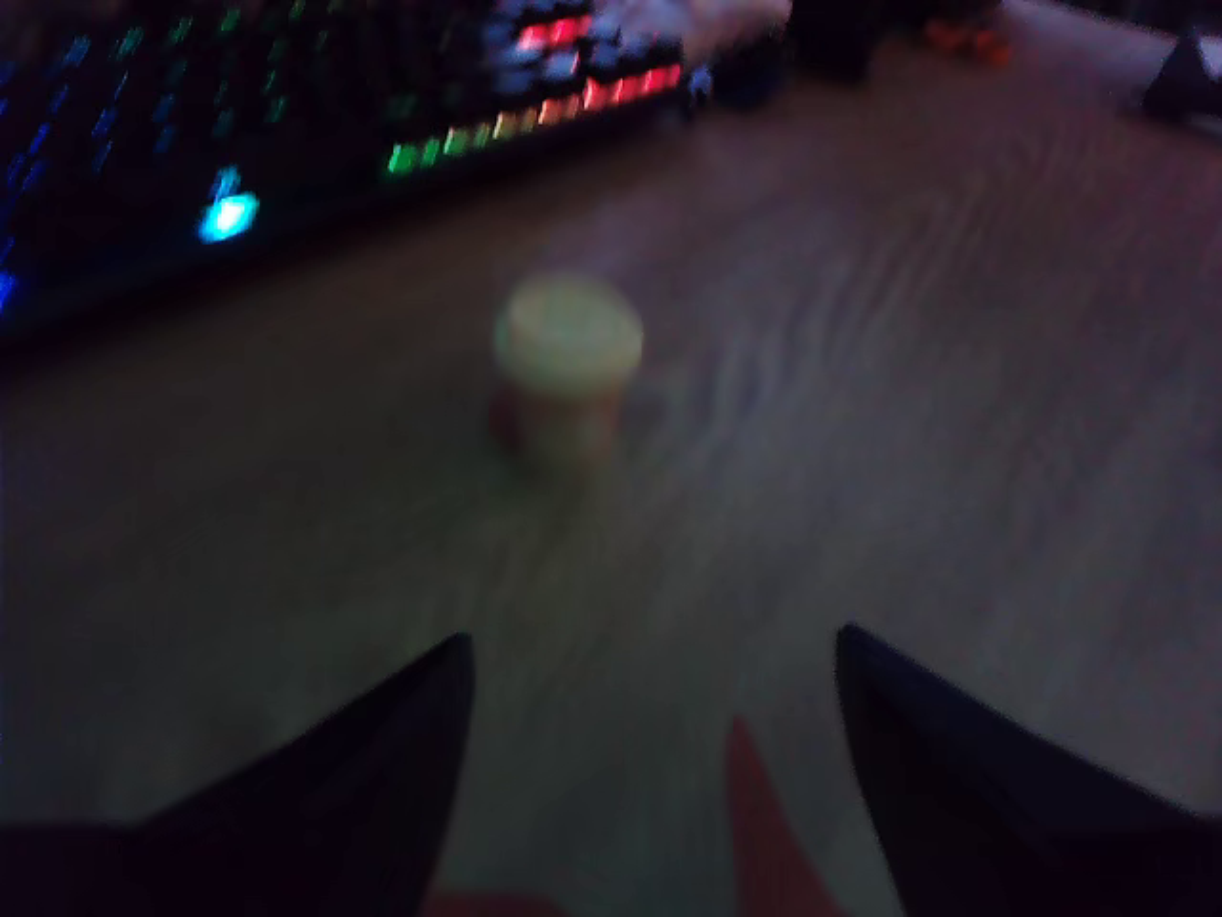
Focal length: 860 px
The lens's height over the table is 15.9 centimeters.
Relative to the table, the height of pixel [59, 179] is 3.9 centimeters.
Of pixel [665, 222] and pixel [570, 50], pixel [570, 50] is higher.
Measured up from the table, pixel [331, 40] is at 4.3 centimeters.
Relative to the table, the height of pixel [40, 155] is 4.0 centimeters.
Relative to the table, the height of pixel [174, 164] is 3.8 centimeters.
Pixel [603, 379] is 3.4 centimeters above the table.
